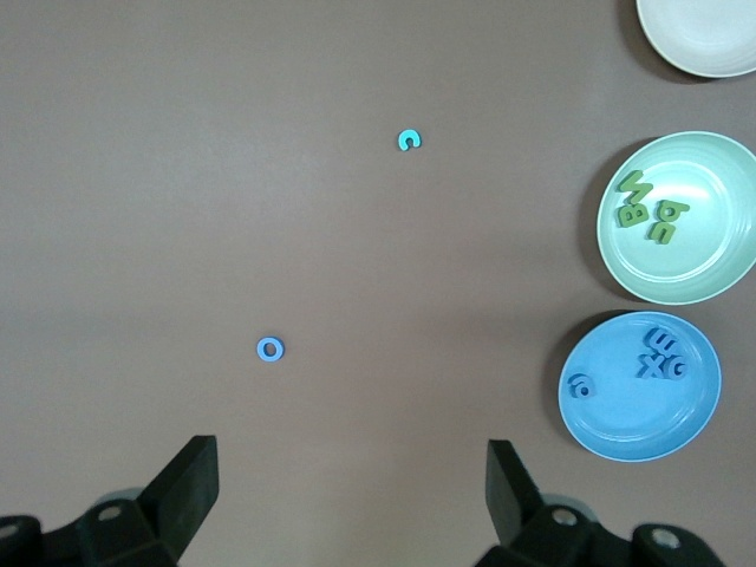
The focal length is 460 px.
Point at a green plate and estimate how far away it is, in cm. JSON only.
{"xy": [676, 230], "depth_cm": 54.3}
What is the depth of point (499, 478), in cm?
13.3
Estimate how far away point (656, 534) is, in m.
0.097
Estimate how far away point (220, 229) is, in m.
0.563
